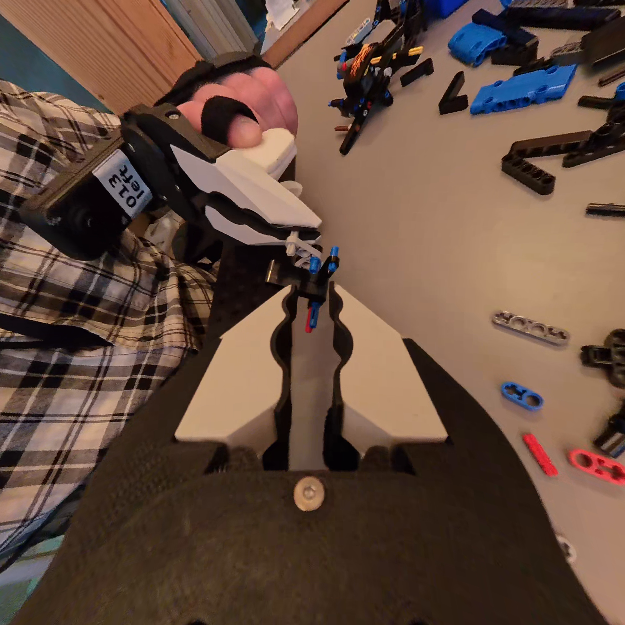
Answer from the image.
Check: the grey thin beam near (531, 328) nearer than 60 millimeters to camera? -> No
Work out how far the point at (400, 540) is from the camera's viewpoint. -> 44 millimeters
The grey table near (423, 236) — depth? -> 190 millimeters
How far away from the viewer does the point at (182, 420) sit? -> 66 millimeters
